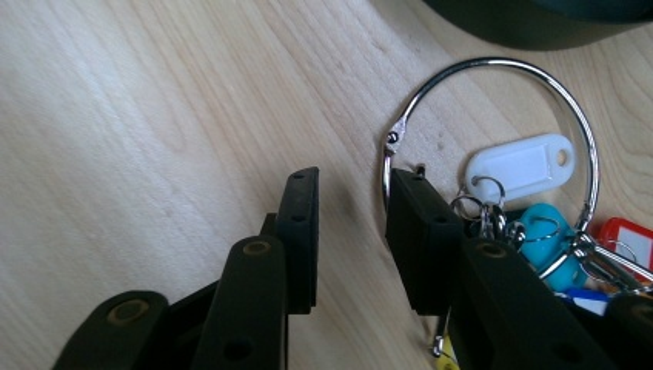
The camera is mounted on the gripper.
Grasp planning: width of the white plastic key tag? Just about 21 millimeters.
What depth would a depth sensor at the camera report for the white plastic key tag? I'd estimate 128 millimeters.
